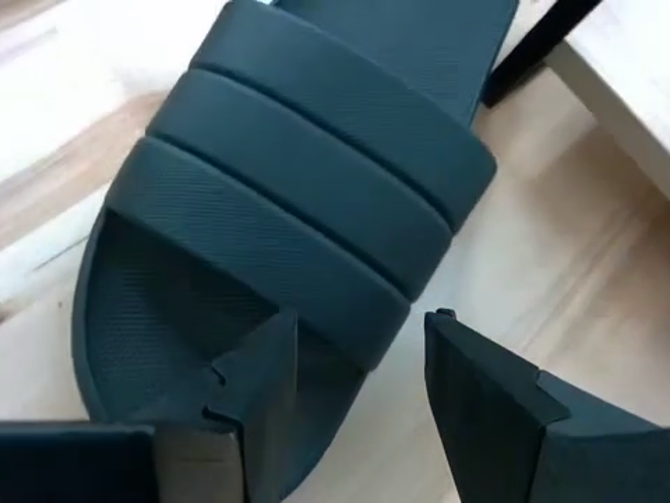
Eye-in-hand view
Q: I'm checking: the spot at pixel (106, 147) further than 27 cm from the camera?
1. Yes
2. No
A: 2. No
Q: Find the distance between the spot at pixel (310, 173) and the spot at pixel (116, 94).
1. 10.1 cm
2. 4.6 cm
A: 1. 10.1 cm
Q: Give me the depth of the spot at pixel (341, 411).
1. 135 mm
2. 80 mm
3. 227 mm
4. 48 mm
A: 1. 135 mm
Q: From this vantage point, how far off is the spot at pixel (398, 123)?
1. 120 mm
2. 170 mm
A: 1. 120 mm
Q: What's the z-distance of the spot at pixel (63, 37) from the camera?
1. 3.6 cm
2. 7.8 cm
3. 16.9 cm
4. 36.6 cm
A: 3. 16.9 cm
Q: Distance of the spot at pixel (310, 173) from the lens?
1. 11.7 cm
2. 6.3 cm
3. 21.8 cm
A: 1. 11.7 cm
